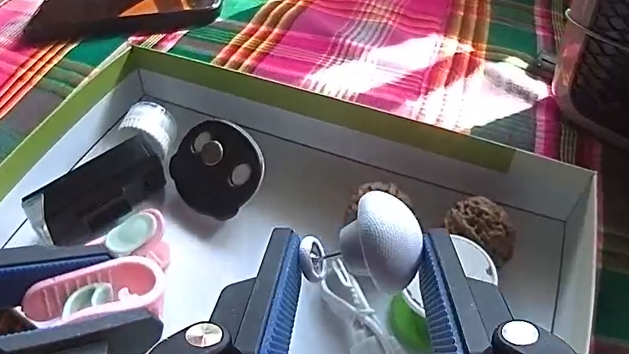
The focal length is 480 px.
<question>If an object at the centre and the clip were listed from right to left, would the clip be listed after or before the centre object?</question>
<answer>After.</answer>
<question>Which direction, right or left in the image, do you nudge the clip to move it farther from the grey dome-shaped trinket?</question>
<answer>Left.</answer>
